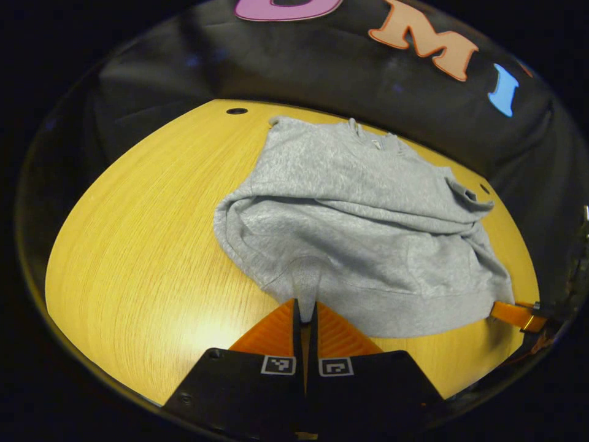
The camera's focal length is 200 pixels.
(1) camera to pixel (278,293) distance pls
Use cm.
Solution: 14.1
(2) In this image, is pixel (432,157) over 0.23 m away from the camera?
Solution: yes
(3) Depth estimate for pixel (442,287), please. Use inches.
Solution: 5.8
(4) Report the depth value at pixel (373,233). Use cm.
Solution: 18.3
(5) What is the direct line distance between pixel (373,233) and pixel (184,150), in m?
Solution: 0.309
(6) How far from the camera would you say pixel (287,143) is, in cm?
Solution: 21.3
